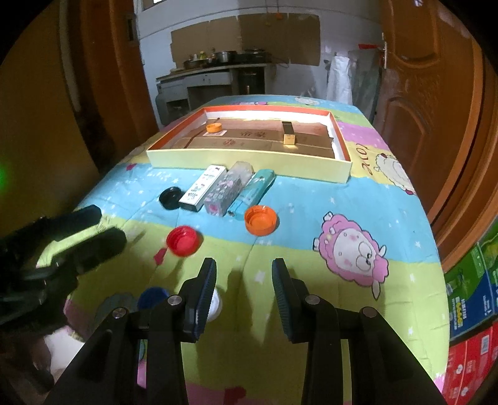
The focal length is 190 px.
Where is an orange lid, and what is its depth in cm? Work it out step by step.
Location: (260, 218)
Endpoints: (244, 220), (276, 220)
Size in the image = 276 - 244 = 32 px
True size ~ 3.1 cm
Depth = focal length * true size / size in the image = 190 * 3.1 / 32 = 18.4 cm
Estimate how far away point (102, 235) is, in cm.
9.3
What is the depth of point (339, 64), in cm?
97.5
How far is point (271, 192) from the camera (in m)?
0.219
